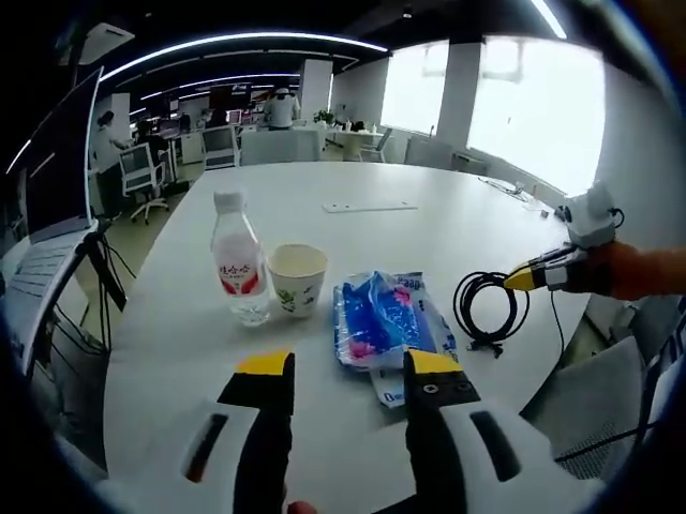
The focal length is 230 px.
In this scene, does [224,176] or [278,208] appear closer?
[278,208]

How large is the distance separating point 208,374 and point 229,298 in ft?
0.322

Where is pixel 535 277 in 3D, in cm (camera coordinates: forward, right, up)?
(21.2, 23.2, -2.9)

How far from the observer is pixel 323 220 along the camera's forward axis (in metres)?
0.532

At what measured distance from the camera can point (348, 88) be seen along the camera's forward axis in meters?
4.961

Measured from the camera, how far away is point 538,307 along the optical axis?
1.113 ft

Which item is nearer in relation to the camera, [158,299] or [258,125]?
[158,299]

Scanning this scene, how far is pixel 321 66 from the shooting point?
4200mm

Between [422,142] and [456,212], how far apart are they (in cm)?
183.5

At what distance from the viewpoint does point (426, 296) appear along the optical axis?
1.114ft

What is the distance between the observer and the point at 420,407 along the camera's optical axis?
6.7 cm

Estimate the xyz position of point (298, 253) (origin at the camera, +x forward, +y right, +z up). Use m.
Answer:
(0.289, -0.067, 0.003)

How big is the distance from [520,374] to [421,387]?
288 millimetres

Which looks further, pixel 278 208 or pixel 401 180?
pixel 401 180

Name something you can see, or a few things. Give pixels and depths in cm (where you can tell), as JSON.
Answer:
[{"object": "dark monitor", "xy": [59, 161]}, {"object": "coiled black cable", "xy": [488, 311]}, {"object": "clear water bottle", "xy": [238, 268]}, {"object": "loose black lead", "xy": [557, 321]}, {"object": "blue tissue pack", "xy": [386, 321], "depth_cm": 24.6}, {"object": "thin white strip", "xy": [370, 206], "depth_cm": 63.4}]

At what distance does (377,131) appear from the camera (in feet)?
13.412

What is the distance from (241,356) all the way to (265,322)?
0.059m

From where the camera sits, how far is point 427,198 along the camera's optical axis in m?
0.770
